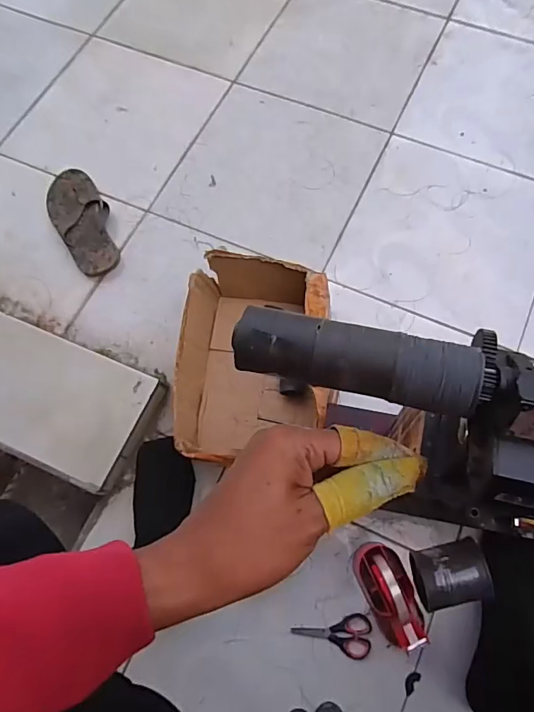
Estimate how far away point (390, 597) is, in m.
0.668
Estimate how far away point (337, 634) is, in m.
0.723
